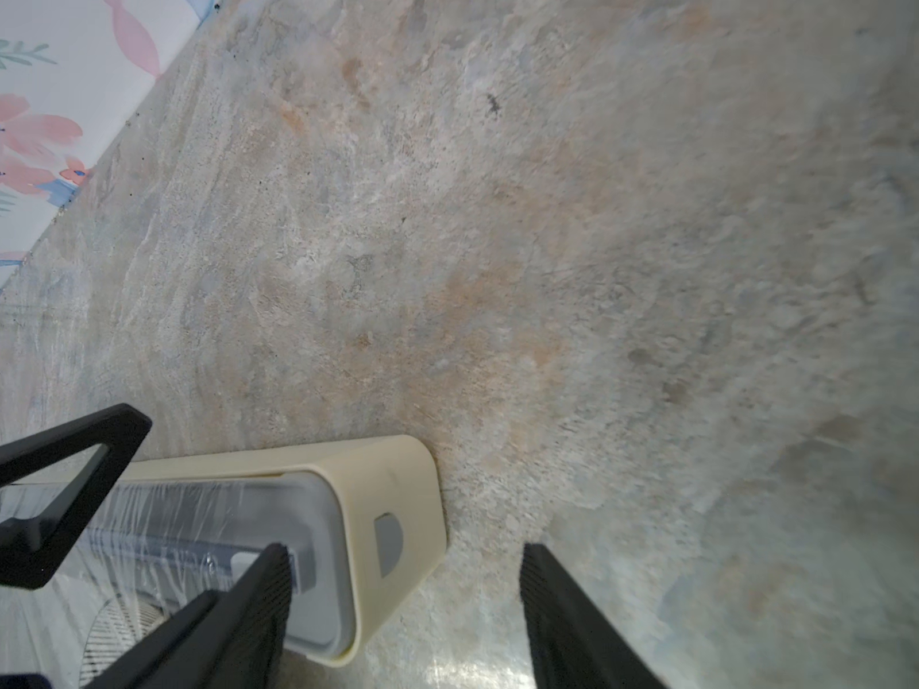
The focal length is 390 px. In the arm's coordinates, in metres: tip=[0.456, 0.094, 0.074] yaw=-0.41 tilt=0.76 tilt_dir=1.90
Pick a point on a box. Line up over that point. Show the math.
Box: at (387, 488)
Going straight down, the gripper lands at: (500, 500)
Error right in the image ≈ -0.024 m
Error up in the image ≈ 0.008 m
Image right, in the arm's axes = (cos(yaw), sin(yaw)) = (cos(-0.41), sin(-0.41)) = (0.917, -0.399)
Image up, in the arm's axes = (-sin(yaw), cos(yaw)) = (0.399, 0.917)
Move = error right × image right + error up × image up = -0.024 × (0.917, -0.399) + 0.008 × (0.399, 0.917) = (-0.019, 0.017) m
Target = tip + move = (0.456, 0.094) + (-0.019, 0.017) = (0.437, 0.111) m
Distance to move = √((-0.019)² + 0.017²) = 0.025 m
Lined up before the move (within 0.02 m)? 0.025 ≥ 0.02, so no
